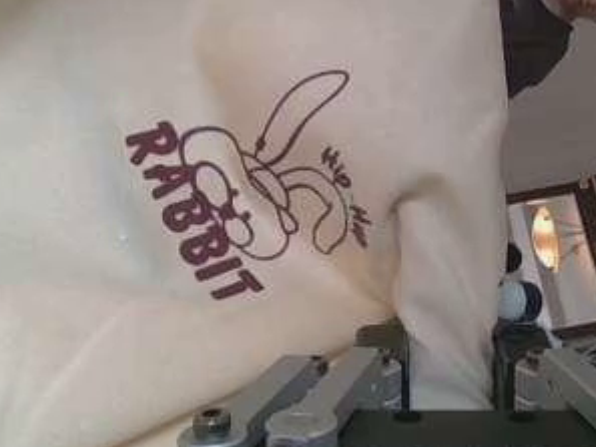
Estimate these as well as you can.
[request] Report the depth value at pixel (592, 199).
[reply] 3.53 metres.
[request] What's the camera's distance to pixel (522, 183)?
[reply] 3.66 metres.
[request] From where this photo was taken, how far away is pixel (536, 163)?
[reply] 3.68 metres.
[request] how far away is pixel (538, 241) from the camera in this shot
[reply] 3.52 metres.
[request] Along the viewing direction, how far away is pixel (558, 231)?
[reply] 3.52 metres.
